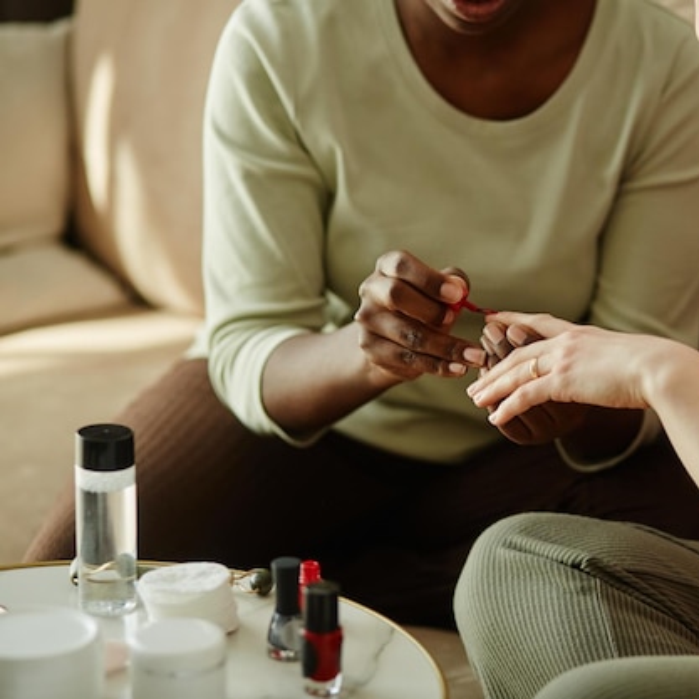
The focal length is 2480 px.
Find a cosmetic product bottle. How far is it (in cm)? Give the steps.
Position in the image: (106, 520)
Endpoints: (104, 424), (108, 616)
Apparent size = √((108 − 104)² + (616 − 424)²) = 192 px
True size ≈ 14.5 cm
Depth = focal length × true size / apparent size = 2480 × 14.5 / 192 = 187.3 cm
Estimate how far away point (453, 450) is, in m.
2.405
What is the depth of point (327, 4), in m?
2.334
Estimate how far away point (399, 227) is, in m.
2.339
